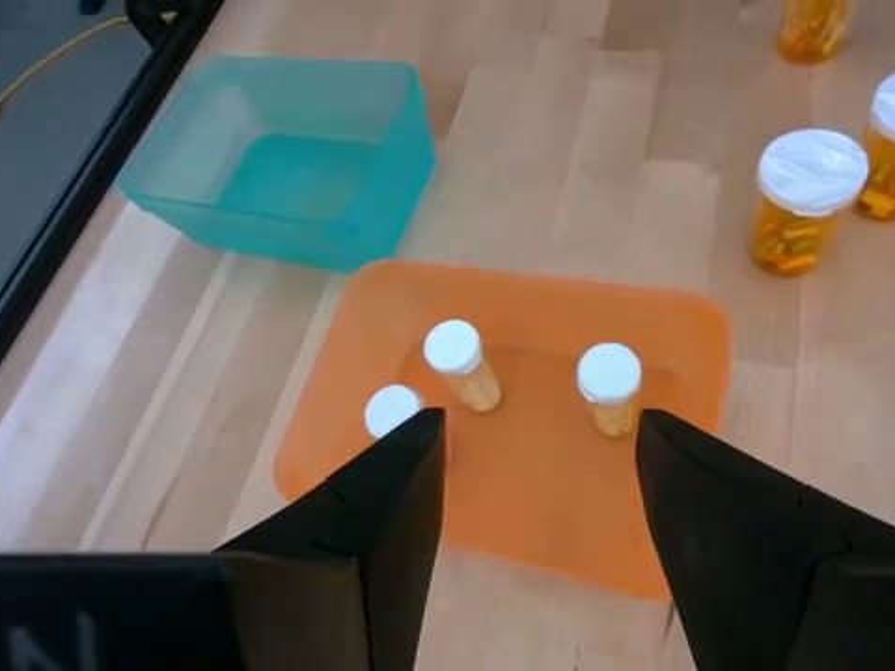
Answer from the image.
**Question:** To give the bottle at pixel column 812, row 168 more sideways clearance from the round white cap at pixel column 610, row 364, which way should the bottle at pixel column 812, row 168 be slid in the image, left or right?
**Answer:** Right.

**Question:** If this photo were printed on clear film and viewed from the front, would the bottle at pixel column 812, row 168 be on the left or right of the round white cap at pixel column 610, row 364?
**Answer:** Right.

**Question:** A graduated filter darkens the photo progressively toward its bottom edge. Which of the bottle at pixel column 812, row 168 or the round white cap at pixel column 610, row 364 gets darkened more?
**Answer:** The round white cap.

